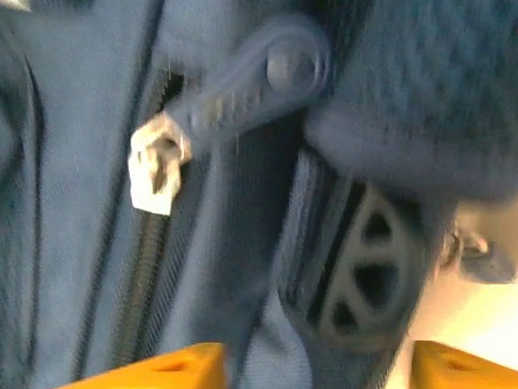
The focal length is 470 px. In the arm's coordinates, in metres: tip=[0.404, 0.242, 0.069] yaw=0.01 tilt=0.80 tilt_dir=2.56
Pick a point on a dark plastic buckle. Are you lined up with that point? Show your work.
Dark plastic buckle: pixel (360, 270)
Spot straight below the gripper: (442, 304)
Offset right in the image ≈ 0.010 m (measured in the arm's xy plane; from this camera angle, the point appears left of the landing spot)
Offset up in the image ≈ 0.021 m
Image right, in the arm's axes = (cos(yaw), sin(yaw)) = (cos(0.01), sin(0.01)) = (1.000, 0.010)
Image up, in the arm's axes = (-sin(yaw), cos(yaw)) = (-0.010, 1.000)
Move = offset right × image right + offset up × image up = 0.010 × (1.000, 0.010) + 0.021 × (-0.010, 1.000) = (0.010, 0.021) m
Target = tip + move = (0.404, 0.242) + (0.010, 0.021) = (0.414, 0.263) m
Distance to move = √(0.010² + 0.021²) = 0.023 m
Lined up (within 0.02 m)? 0.023 ≥ 0.02, so no
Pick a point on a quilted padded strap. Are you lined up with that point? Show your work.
Quilted padded strap: pixel (472, 34)
Spot straight below the gripper: (442, 304)
Offset right in the image ≈ 0.030 m
Offset up in the image ≈ 0.061 m
Image right, in the arm's axes = (cos(yaw), sin(yaw)) = (cos(0.01), sin(0.01)) = (1.000, 0.010)
Image up, in the arm's axes = (-sin(yaw), cos(yaw)) = (-0.010, 1.000)
Move = offset right × image right + offset up × image up = 0.030 × (1.000, 0.010) + 0.061 × (-0.010, 1.000) = (0.029, 0.061) m
Target = tip + move = (0.404, 0.242) + (0.029, 0.061) = (0.433, 0.303) m
Distance to move = √(0.029² + 0.061²) = 0.068 m
Lined up (within 0.02 m)? 0.068 ≥ 0.02, so no
